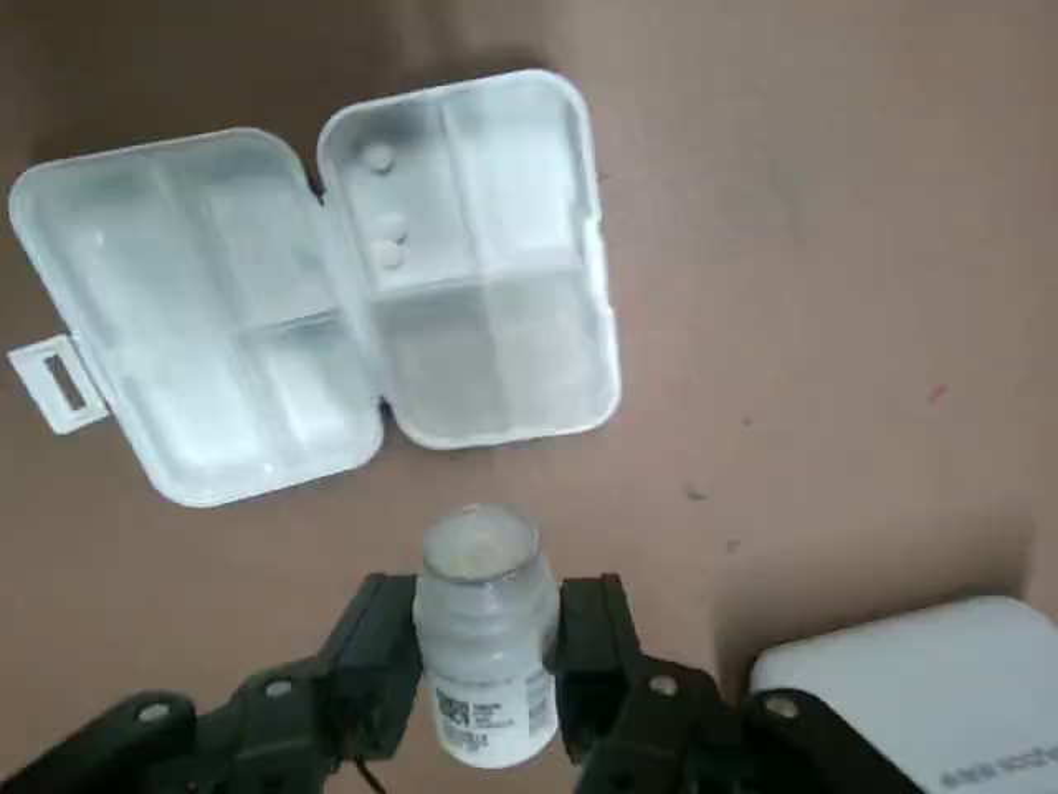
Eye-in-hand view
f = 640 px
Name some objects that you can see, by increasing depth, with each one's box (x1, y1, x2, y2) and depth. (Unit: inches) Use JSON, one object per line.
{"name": "white pill", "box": [360, 142, 395, 174], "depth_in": 7.0}
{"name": "white pill", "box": [377, 212, 408, 243], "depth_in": 7.4}
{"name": "white pill", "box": [374, 240, 403, 270], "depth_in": 7.5}
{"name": "white plastic pill box", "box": [10, 71, 620, 506], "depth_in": 7.7}

